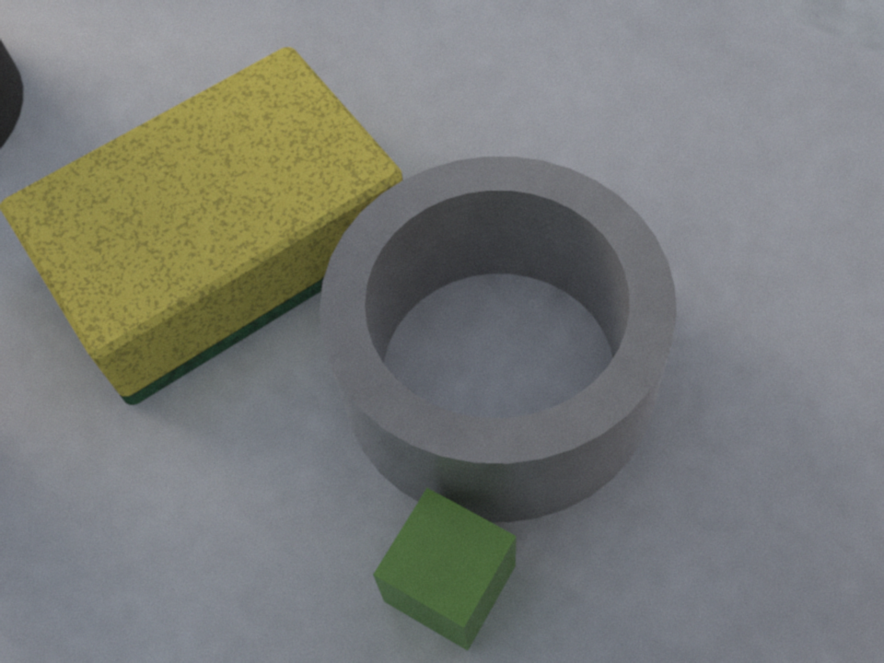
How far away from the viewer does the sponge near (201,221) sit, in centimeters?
33.5
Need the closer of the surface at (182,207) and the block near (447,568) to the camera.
block near (447,568)
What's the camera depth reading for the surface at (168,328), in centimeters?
32.4
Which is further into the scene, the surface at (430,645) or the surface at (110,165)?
surface at (110,165)
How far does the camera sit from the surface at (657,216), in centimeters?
36.9
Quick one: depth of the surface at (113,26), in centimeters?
43.0
